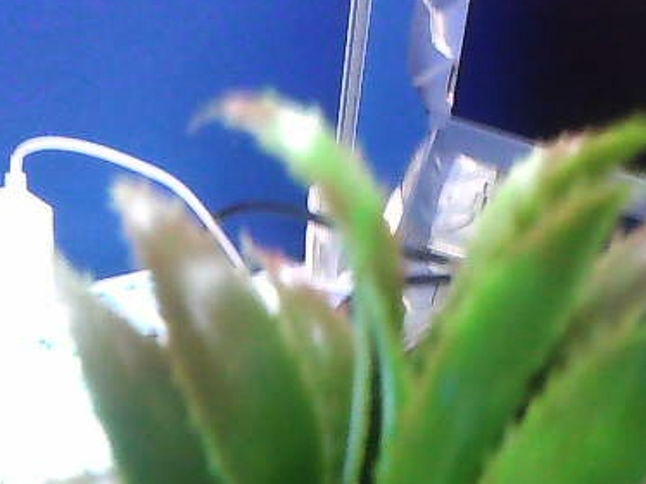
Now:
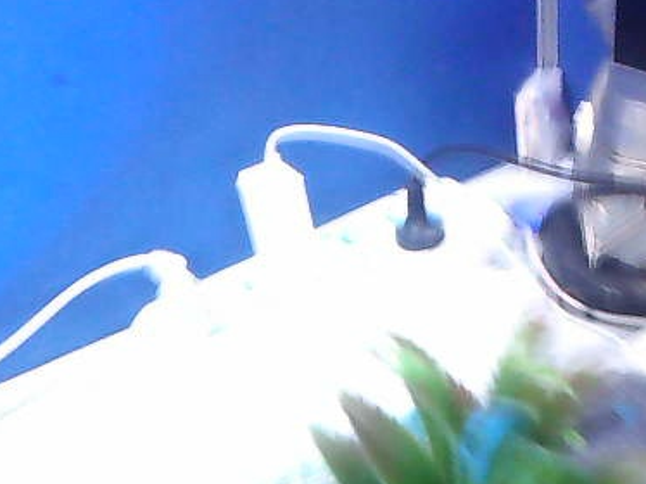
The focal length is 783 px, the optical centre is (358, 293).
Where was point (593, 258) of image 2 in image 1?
hidden
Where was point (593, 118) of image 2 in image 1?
[403, 203]
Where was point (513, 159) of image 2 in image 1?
[298, 259]
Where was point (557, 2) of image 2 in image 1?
[359, 105]
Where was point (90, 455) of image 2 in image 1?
out of view
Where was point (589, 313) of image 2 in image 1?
hidden
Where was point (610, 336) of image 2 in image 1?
hidden
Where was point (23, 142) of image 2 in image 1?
out of view
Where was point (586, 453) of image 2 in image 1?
out of view
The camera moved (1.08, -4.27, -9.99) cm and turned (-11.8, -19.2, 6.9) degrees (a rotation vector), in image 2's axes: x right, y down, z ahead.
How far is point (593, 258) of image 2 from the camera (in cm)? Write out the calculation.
Match in image 1: hidden, so can't triangulate
Estimated depth: about 52.3 cm
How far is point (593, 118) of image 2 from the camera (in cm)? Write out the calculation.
Match in image 1: (403, 203)
Lens distortion: small
With the camera's turn undone = (403, 203) rotated by (11.8, 19.2, -6.9) degrees = (668, -5)
Shift in y = -5 - 118 = -123 px
Pixels from centre = -5 - 293 = -298 px
Depth = (focal length * move down - pixels from centre * move ahead) / shift = (783 * (-4.27) - (-298) * (-9.99)) / (-123) = (-3343.41 - 2977.02) / (-123) = -6320.43 / (-123) = 51.4 cm
